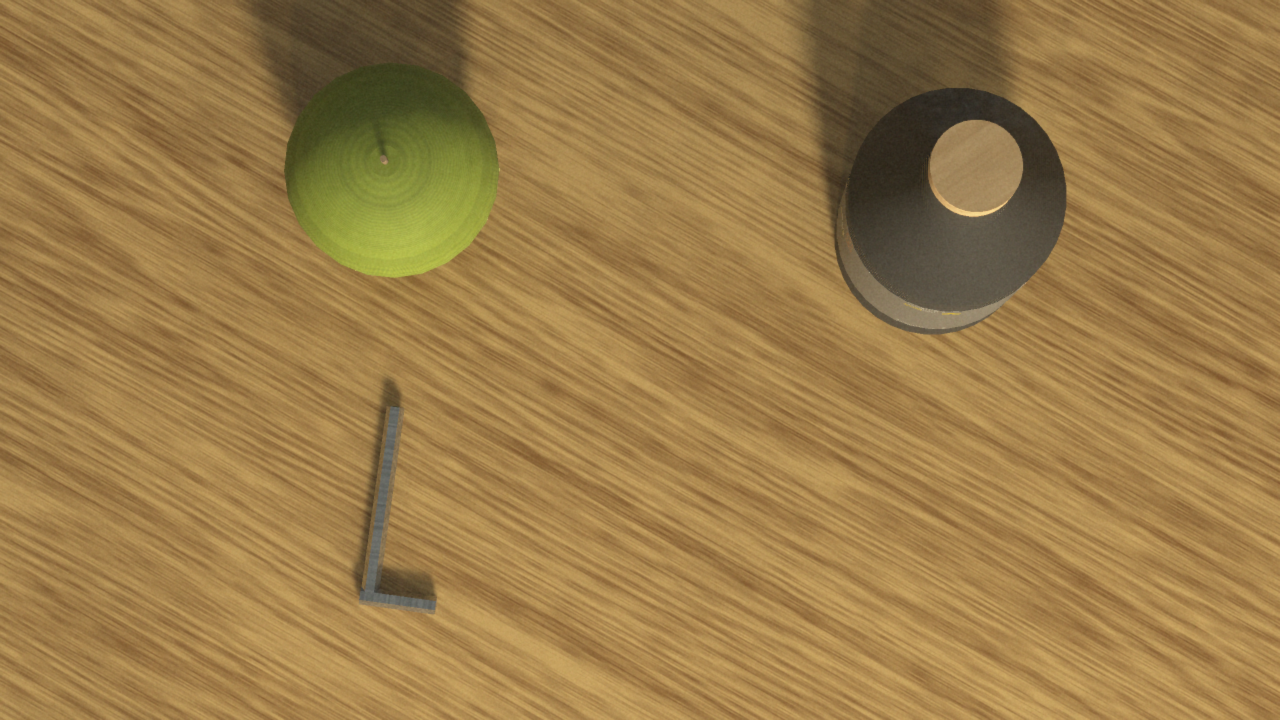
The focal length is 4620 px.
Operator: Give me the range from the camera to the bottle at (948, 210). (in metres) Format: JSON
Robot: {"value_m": 1.52}
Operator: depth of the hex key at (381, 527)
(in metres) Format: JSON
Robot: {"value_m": 1.79}
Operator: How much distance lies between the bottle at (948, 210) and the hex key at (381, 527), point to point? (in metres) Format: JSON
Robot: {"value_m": 0.35}
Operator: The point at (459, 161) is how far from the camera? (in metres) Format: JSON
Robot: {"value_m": 1.73}
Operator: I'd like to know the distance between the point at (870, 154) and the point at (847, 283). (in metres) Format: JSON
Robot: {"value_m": 0.19}
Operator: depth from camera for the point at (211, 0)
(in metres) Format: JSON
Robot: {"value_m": 1.80}
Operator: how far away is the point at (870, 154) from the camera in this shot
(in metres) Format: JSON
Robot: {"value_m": 1.60}
